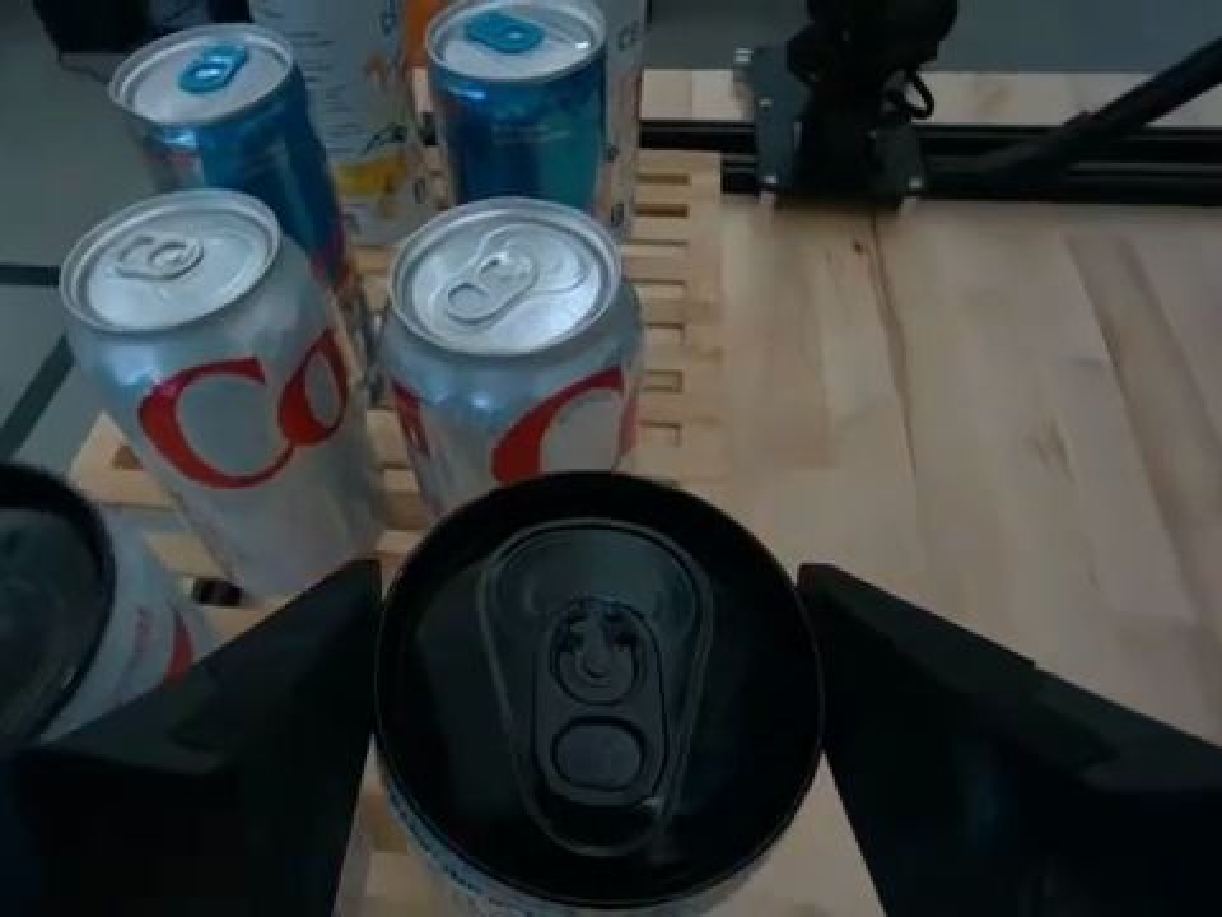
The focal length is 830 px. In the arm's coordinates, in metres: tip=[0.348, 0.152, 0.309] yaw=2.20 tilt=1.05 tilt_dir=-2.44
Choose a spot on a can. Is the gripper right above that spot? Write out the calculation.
Can: pixel (602, 689)
Spot straight below the gripper: (611, 610)
Error right in the picture ≈ -0.002 m
Error up in the picture ≈ -0.012 m
Picture right, in the arm's axes = (cos(yaw), sin(yaw)) = (cos(2.20), sin(2.20)) = (-0.589, 0.808)
Picture up, in the arm's axes = (-sin(yaw), cos(yaw)) = (-0.808, -0.589)
Move = error right × picture right + error up × picture up = -0.002 × (-0.589, 0.808) + (-0.012) × (-0.808, -0.589) = (0.011, 0.005) m
Target = tip + move = (0.348, 0.152) + (0.011, 0.005) = (0.359, 0.157) m
Distance to move = √(0.011² + 0.005²) = 0.012 m
Lined up (within 0.02 m)? 0.012 < 0.02, so yes
